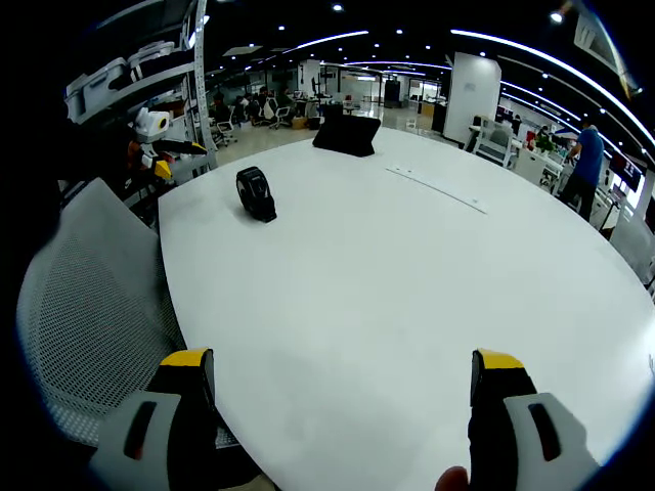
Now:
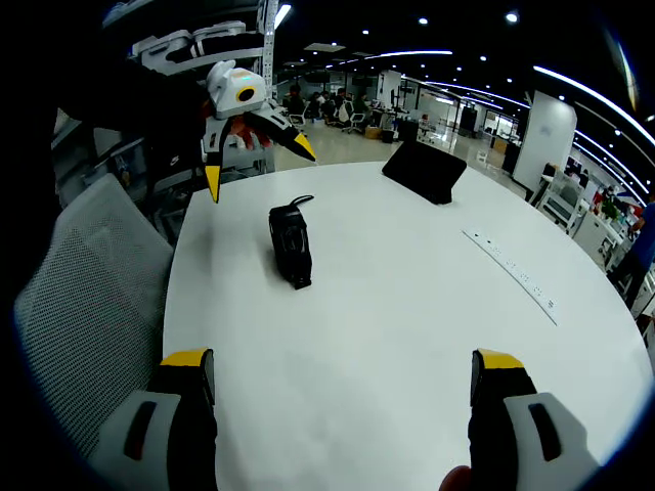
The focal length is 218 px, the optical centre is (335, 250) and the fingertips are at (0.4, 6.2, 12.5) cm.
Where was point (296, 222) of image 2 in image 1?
[258, 174]
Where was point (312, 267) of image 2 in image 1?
[274, 209]
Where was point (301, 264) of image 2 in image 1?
[267, 205]
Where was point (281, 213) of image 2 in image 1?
[246, 171]
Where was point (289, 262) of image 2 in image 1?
[257, 205]
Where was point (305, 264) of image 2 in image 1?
[270, 205]
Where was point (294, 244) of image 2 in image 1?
[260, 188]
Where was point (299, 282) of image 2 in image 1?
[267, 217]
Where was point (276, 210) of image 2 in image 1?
[242, 171]
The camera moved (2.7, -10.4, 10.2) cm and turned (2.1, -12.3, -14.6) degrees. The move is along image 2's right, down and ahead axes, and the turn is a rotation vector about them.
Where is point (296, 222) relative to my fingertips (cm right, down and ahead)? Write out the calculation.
Same point in image 1: (258, 174)
Lens distortion: too large to triangulate
Estimated depth ≈ 26.8 cm
Right of the camera = (x − centre x) × depth / focal length = (296 − 335) × 26.8 / 218 = -4.8 cm
Down from the camera = (y − centre y) × depth / focal length = (222 − 250) × 26.8 / 218 = -3.4 cm
Offset = (right, down, depth) − fingertips = (-4.8, -3.4, 26.8) − (0.4, 6.2, 12.5) = (-5.2, -9.6, 14.3) cm
Between the fingers? no
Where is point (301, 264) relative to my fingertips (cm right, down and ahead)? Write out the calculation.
Same point in image 1: (267, 205)
Lens distortion: too large to triangulate
Estimated depth ≈ 28.3 cm
Right of the camera = (x − centre x) × depth / focal length = (301 − 335) × 28.3 / 218 = -4.4 cm
Down from the camera = (y − centre y) × depth / focal length = (264 − 250) × 28.3 / 218 = 1.8 cm
Offset = (right, down, depth) − fingertips = (-4.4, 1.8, 28.3) − (0.4, 6.2, 12.5) = (-4.8, -4.4, 15.8) cm
Between the fingers? no
